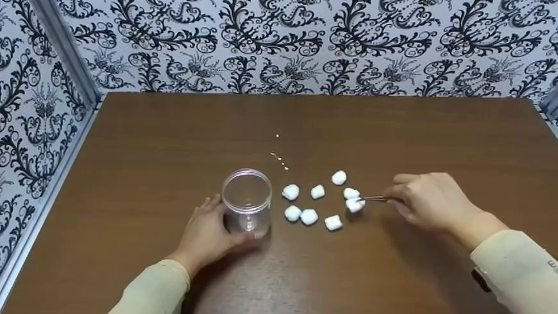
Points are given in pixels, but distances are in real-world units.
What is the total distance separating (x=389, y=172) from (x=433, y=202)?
23.5 centimetres

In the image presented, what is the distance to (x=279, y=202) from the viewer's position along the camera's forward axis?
2.166ft

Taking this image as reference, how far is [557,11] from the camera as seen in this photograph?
0.72 meters

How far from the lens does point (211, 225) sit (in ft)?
1.79

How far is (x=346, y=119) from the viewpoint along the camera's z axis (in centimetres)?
85.6

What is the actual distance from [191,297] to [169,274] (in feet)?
0.37

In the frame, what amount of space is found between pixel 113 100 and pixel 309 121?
1.695 feet

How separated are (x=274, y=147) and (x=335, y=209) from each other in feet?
0.68

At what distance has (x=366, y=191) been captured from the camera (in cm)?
68.4

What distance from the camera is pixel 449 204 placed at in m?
0.50

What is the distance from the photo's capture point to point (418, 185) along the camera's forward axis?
52.1 centimetres

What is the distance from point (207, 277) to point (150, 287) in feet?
0.47

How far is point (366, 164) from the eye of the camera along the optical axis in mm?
752

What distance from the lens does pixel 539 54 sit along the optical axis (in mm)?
801

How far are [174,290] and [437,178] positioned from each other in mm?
422

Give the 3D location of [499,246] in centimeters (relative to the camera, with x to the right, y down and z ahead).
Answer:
(27.7, 11.3, 43.7)

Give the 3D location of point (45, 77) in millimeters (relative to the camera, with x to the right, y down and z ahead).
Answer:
(-517, -177, 715)

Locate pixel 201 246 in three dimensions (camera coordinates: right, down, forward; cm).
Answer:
(-12.1, 13.9, 51.1)
